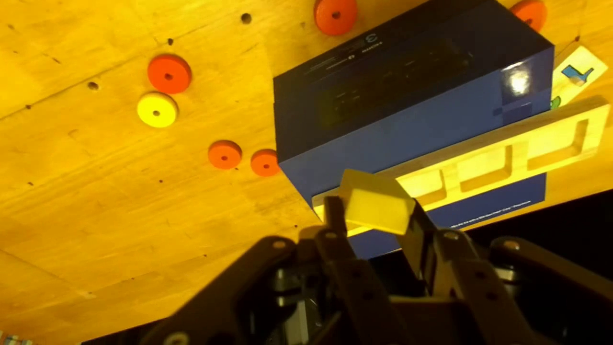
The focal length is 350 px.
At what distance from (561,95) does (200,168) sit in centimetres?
42.1

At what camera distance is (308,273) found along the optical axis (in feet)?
0.39

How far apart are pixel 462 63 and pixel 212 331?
231mm

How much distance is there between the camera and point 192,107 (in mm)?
360

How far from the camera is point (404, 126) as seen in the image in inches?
9.75

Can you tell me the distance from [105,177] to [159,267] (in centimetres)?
21.0

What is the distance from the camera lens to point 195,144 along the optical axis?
1.299 feet

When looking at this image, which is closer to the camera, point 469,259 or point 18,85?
point 469,259

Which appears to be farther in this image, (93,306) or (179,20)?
(93,306)

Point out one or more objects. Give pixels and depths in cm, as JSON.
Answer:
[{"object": "long pale wooden tray", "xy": [519, 155], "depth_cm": 26.5}, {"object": "small bright yellow block", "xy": [378, 206], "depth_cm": 15.2}]

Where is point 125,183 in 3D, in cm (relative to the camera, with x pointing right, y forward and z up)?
(-22.2, 42.8, -1.1)

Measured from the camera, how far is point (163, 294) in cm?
62.9

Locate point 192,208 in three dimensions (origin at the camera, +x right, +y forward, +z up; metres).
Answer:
(-0.155, 0.473, -0.045)

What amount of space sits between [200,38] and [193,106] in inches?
2.90

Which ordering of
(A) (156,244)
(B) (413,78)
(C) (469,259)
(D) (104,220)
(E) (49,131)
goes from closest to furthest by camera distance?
1. (C) (469,259)
2. (B) (413,78)
3. (E) (49,131)
4. (D) (104,220)
5. (A) (156,244)

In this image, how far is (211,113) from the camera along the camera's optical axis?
0.37m

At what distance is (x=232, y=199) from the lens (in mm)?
469

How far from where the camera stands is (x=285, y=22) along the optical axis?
12.11 inches
